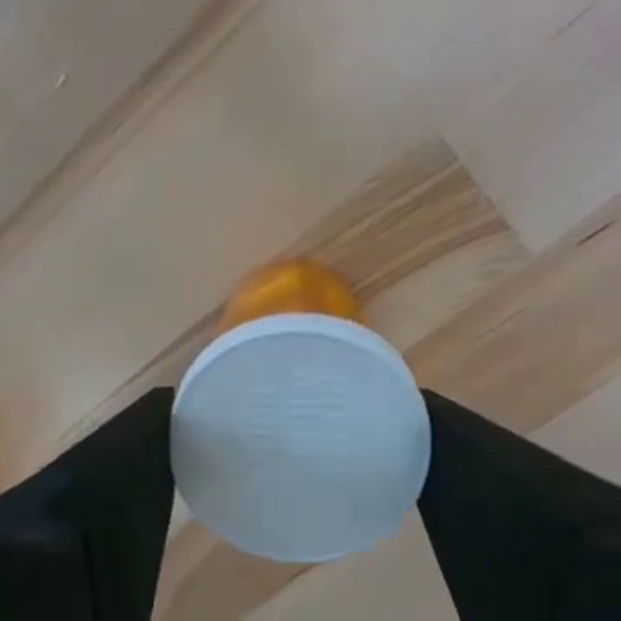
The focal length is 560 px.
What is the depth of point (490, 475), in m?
0.07
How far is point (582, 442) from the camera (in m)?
0.16
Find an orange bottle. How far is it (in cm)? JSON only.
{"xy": [301, 433], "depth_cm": 9.0}
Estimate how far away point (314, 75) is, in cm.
13.5
